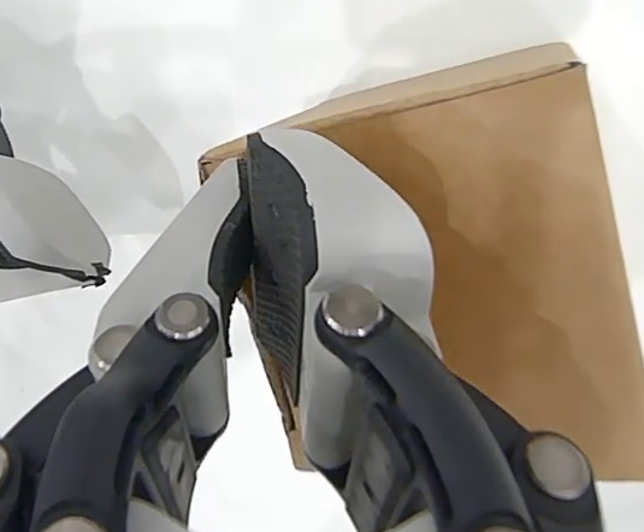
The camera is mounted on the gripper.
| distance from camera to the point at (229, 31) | 19.5 cm. |
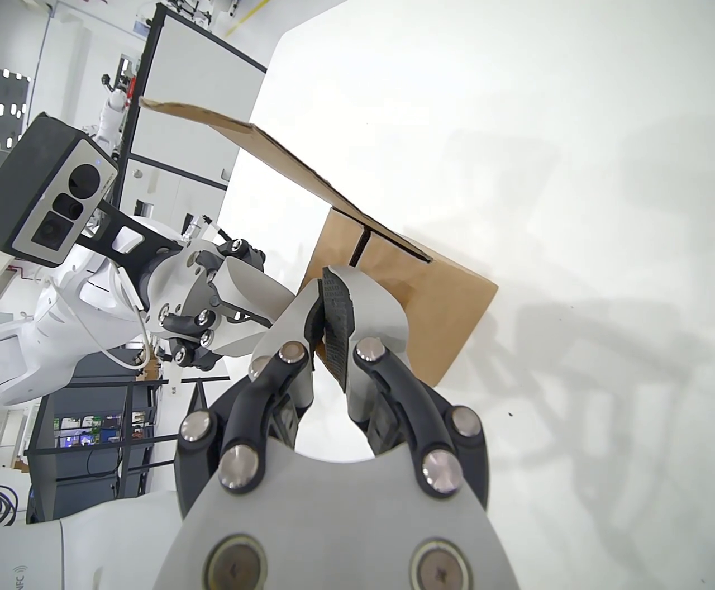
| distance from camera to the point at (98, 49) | 387.4 cm. |
